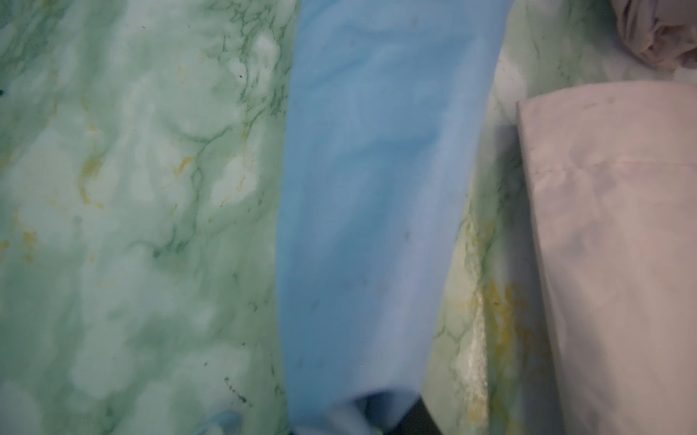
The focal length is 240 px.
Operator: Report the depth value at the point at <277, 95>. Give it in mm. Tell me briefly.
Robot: That's 107 mm.
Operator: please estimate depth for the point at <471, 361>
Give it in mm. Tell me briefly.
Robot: That's 94 mm.
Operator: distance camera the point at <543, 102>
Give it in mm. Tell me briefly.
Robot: It's roughly 82 mm from the lens.
